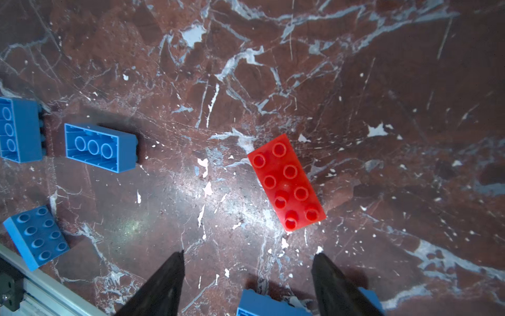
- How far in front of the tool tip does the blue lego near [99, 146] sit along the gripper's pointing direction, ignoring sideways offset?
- approx. 9.1 centimeters
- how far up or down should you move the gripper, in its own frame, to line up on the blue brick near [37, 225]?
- down by 7.8 centimeters
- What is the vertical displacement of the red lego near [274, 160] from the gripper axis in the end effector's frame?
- up by 2.9 centimeters
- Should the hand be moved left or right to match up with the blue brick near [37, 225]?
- left
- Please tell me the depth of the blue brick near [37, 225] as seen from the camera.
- approx. 21.8 centimeters
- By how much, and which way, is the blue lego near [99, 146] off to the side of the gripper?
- left by 13.3 centimeters
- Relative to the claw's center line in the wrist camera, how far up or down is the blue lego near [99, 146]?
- up by 2.4 centimeters
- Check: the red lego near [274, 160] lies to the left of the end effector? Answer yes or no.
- no
